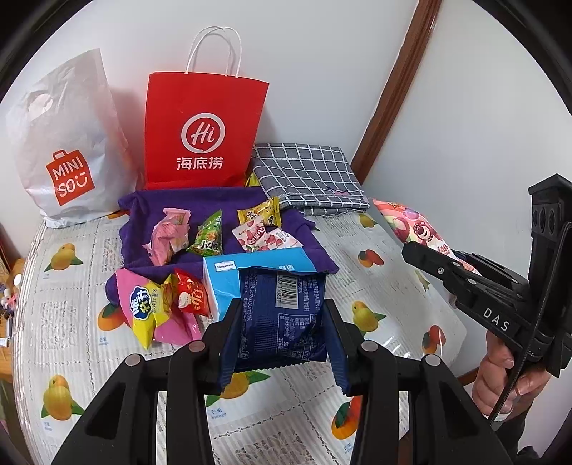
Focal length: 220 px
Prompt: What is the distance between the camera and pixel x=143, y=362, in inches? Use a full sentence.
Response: The z-distance from the camera to pixel x=143, y=362 is 2.5 in.

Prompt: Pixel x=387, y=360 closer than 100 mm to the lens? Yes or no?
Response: yes

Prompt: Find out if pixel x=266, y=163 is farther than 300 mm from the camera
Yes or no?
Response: yes

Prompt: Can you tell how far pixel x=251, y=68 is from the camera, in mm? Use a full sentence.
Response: Pixel x=251, y=68 has a depth from the camera of 372 mm.

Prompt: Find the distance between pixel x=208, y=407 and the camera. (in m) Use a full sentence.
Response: Pixel x=208, y=407 sits 0.188 m from the camera.

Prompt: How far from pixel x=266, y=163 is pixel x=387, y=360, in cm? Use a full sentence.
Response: The real-world distance between pixel x=387, y=360 and pixel x=266, y=163 is approximately 52.0 cm.

